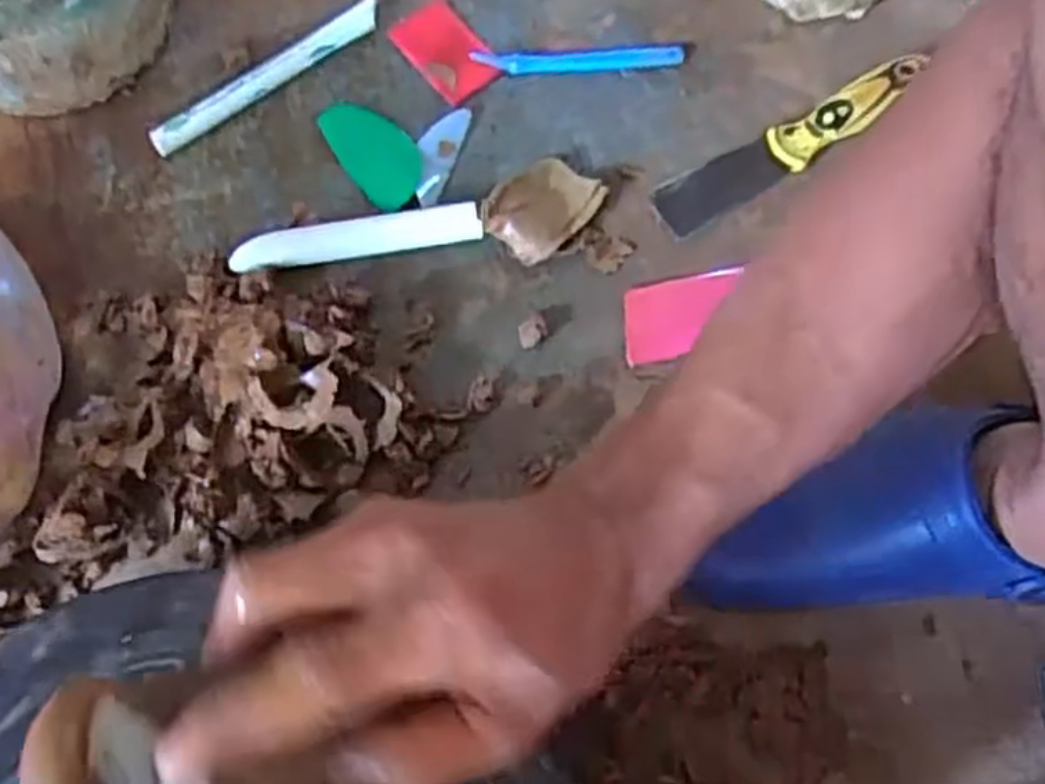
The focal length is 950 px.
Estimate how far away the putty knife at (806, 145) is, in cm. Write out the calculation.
Opposite edges: (657, 213), (927, 61)
True size parallel to the image plane ≈ 19.1 cm
Size in pixels = √((927 - 657)² + (213 - 61)²) = 310 px
Distance from the camera = focal length × true size / size in pixels = 950 × 19.1 / 310 = 58.5 cm
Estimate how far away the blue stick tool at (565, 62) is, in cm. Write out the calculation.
Opposite edges: (478, 64), (686, 58)
True size parallel to the image plane ≈ 13.6 cm
Size in pixels = √((686 - 478)² + (64 - 58)²) = 208 px
Distance from the camera = focal length × true size / size in pixels = 950 × 13.6 / 208 = 62.1 cm
